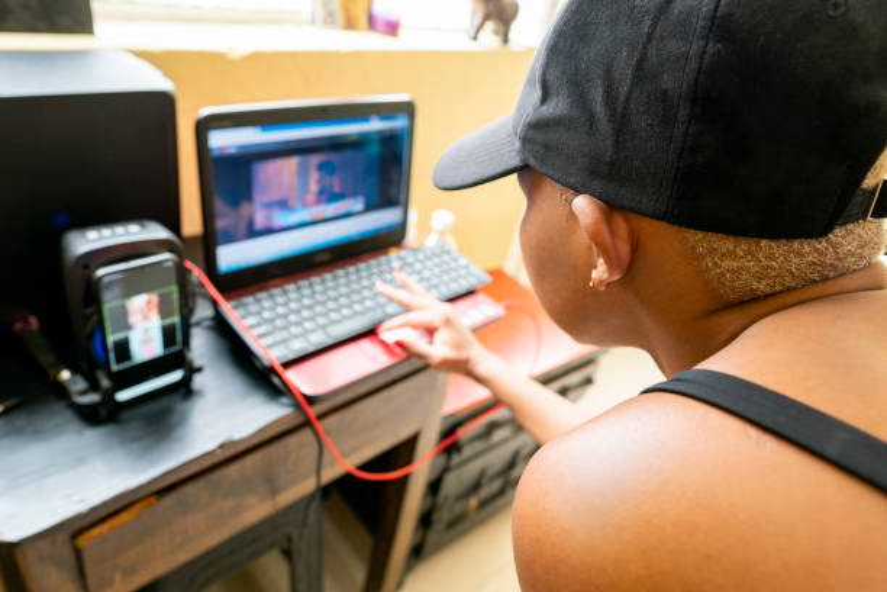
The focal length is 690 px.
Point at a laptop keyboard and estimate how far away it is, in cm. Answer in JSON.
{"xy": [350, 299], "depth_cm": 96.2}
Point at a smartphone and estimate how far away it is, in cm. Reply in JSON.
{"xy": [141, 325], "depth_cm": 74.4}
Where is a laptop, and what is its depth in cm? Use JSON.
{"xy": [313, 219], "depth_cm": 100.3}
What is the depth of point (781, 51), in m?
0.527
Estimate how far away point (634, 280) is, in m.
0.663
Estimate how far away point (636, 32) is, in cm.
56.5
